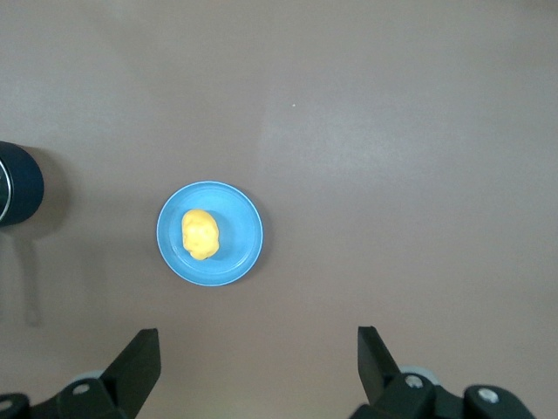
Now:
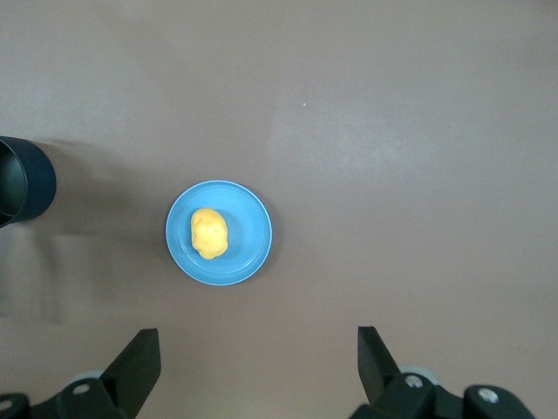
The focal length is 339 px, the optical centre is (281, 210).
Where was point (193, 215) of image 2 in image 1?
[184, 216]
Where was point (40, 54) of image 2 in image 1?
[28, 56]
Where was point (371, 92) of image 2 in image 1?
[360, 93]
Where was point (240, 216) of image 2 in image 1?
[231, 217]
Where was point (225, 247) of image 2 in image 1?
[216, 248]
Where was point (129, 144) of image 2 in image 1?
[119, 146]
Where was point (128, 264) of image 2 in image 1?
[119, 266]
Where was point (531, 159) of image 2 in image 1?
[516, 158]
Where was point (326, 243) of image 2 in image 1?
[317, 242]
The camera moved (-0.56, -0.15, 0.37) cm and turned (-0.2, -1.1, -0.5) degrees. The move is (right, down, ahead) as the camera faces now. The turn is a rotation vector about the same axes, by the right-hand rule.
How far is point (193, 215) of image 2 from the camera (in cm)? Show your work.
Match in image 1: (184, 216)
Lens distortion: small
Corrected for the turn = (184, 216) rotated by (0.2, 1.1, 0.5) degrees = (191, 214)
Shift in x = 191 - 193 = -2 px, too small to triangulate
Depth by eye ~ 60.6 cm
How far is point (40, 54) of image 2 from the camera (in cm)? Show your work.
Match in image 1: (28, 56)
Lens distortion: small
Corrected for the turn = (28, 56) rotated by (0.2, 1.1, 0.5) degrees = (39, 55)
Shift in x = 39 - 40 = -1 px, too small to triangulate
Depth by eye ~ 61.5 cm
